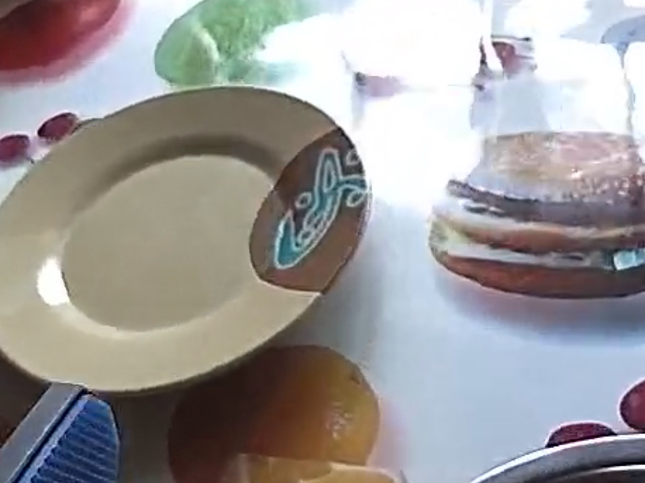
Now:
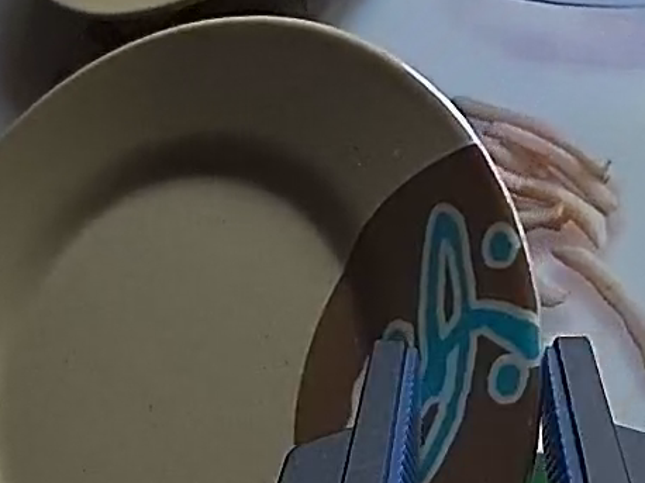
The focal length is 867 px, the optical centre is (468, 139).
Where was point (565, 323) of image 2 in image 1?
out of view
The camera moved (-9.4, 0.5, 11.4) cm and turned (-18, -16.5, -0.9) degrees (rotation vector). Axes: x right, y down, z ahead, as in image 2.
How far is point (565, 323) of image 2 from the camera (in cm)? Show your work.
Same point in image 1: out of view, so can't triangulate
Depth by eye ~ 16.0 cm
